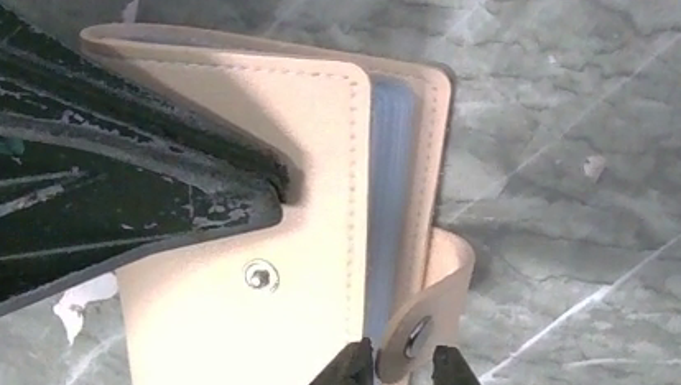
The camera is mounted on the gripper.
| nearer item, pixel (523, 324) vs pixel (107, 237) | pixel (107, 237) |
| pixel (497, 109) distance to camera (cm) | 16.9 |
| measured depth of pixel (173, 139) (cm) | 14.1 |
